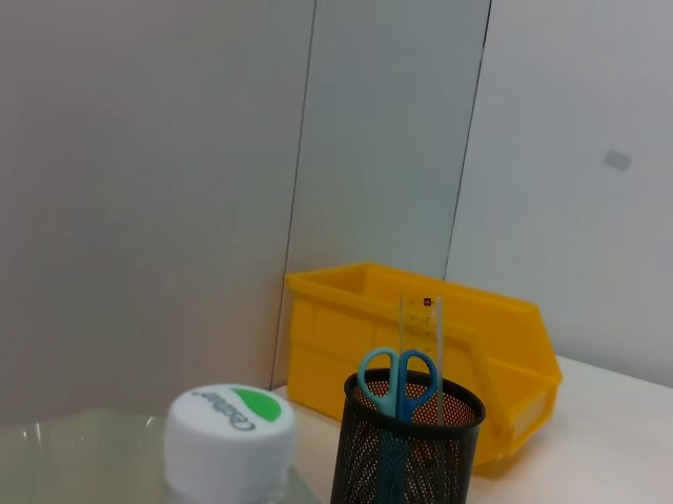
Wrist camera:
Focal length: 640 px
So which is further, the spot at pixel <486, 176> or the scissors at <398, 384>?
spot at pixel <486, 176>
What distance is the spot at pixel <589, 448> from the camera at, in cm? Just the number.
58
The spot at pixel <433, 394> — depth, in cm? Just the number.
41
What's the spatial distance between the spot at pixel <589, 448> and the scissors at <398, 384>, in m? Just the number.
0.28
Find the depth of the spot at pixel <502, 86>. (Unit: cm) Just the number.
88
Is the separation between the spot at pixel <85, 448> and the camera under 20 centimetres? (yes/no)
No.
